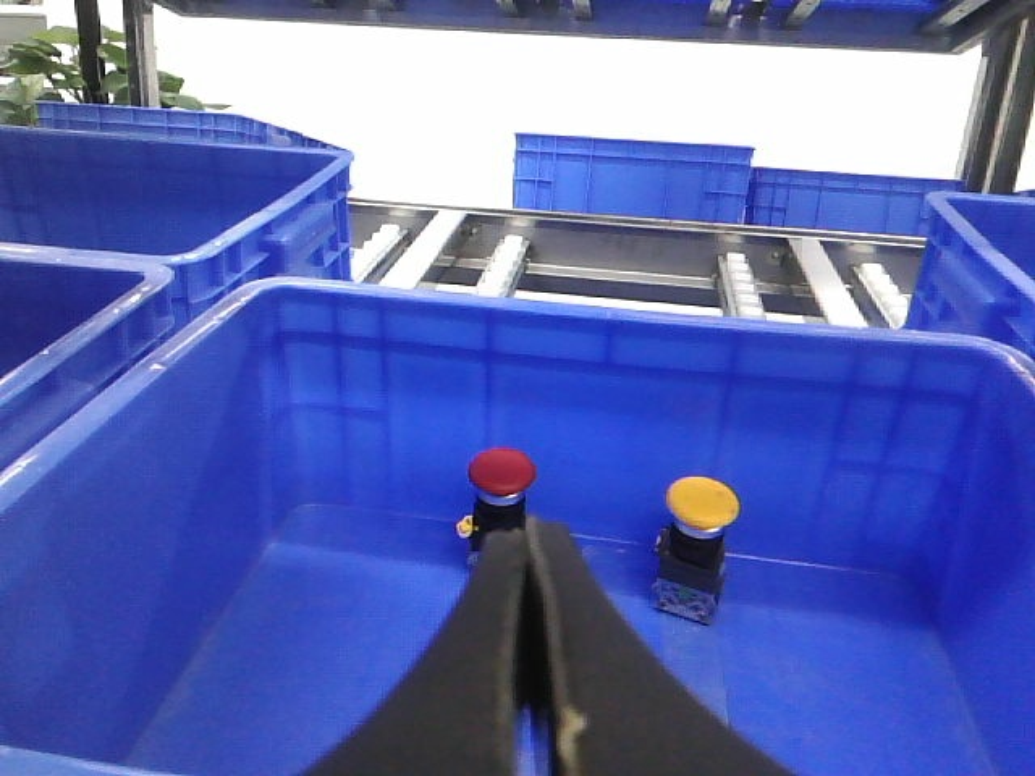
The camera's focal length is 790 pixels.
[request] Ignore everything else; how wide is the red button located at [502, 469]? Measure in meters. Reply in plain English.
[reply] The red button located at [502, 469] has a width of 0.037 m.
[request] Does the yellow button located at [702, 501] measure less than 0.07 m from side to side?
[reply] yep
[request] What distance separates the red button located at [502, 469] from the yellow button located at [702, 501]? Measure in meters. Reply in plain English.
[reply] Straight-line distance, the red button located at [502, 469] to the yellow button located at [702, 501]: 0.108 m.
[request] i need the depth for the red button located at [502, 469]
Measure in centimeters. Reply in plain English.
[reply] The red button located at [502, 469] sits 43.5 cm from the camera.
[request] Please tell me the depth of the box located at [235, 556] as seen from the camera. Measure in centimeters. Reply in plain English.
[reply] The range from the camera to the box located at [235, 556] is 44.4 cm.
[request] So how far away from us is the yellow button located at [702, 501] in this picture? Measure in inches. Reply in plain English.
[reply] Relative to the camera, the yellow button located at [702, 501] sits at a depth of 16.4 in.
